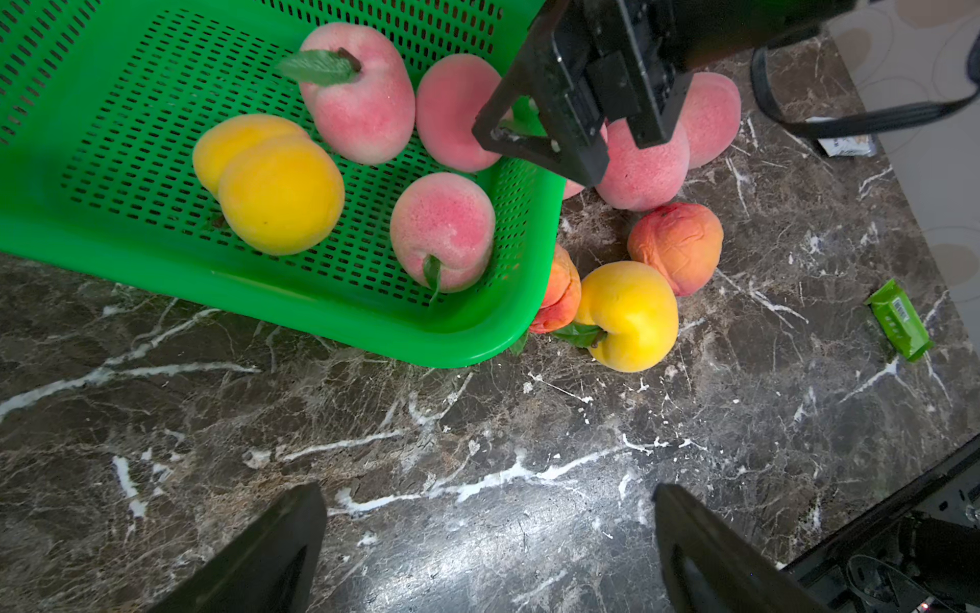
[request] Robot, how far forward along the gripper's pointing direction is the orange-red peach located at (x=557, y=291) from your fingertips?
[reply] about 16.1 cm
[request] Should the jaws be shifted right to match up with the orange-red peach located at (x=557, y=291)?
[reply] yes
